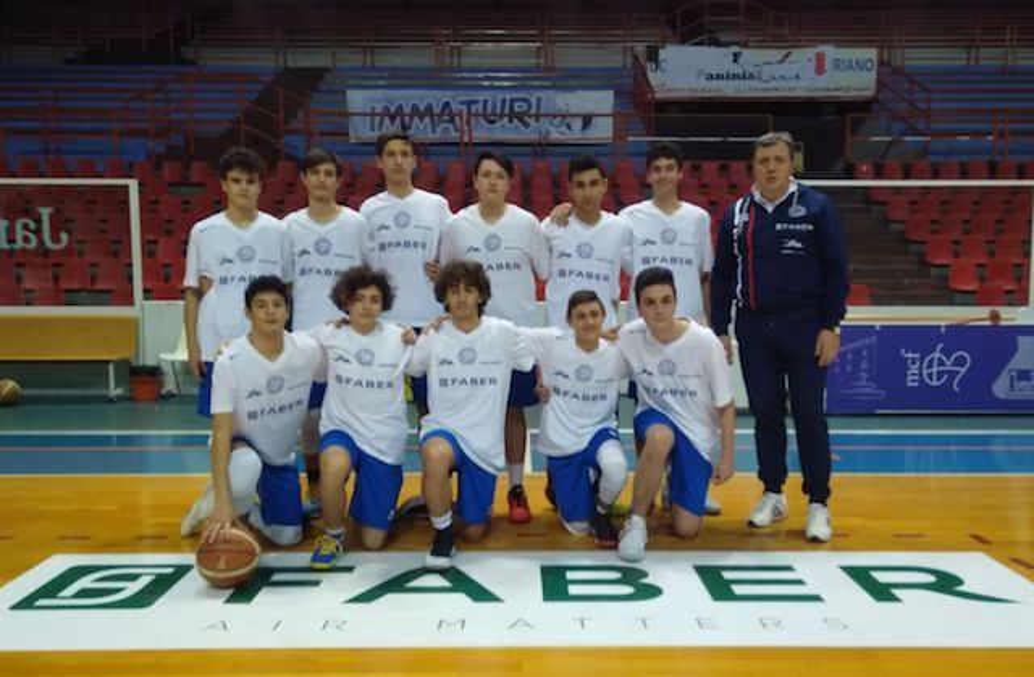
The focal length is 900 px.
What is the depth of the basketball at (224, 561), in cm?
350.0
